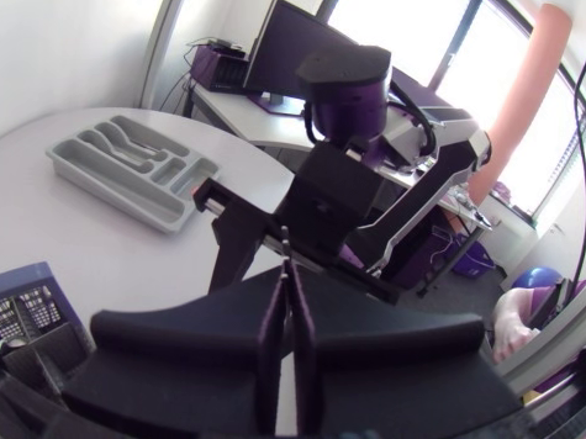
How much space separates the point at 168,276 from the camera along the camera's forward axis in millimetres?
426

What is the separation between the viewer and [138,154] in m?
0.60

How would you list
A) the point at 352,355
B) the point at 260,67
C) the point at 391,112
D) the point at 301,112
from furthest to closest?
the point at 301,112, the point at 260,67, the point at 391,112, the point at 352,355

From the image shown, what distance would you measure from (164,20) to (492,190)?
9.989 feet

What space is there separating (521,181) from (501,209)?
45.1cm

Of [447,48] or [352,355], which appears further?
[447,48]

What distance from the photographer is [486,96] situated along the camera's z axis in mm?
1903

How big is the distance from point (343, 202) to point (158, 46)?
0.93 meters

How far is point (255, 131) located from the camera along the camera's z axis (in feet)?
3.53

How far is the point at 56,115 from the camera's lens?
1.912 feet

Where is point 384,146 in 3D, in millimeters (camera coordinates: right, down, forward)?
(72, -57, 207)

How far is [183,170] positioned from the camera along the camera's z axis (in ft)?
1.95

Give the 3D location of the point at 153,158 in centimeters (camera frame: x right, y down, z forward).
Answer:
(-32.3, -13.8, 58.0)

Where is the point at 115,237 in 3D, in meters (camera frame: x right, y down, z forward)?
(-0.316, 0.037, 0.427)

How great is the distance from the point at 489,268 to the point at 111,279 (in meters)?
2.96

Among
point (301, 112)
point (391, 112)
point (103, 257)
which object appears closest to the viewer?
point (391, 112)

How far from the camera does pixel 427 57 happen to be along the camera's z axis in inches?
72.41

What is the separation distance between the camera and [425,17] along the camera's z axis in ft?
5.42

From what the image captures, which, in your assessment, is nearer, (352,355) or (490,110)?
(352,355)

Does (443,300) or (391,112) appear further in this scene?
(443,300)

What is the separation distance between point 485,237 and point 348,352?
3.36m

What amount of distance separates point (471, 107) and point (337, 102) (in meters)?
2.58

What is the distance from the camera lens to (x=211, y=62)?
3.786ft
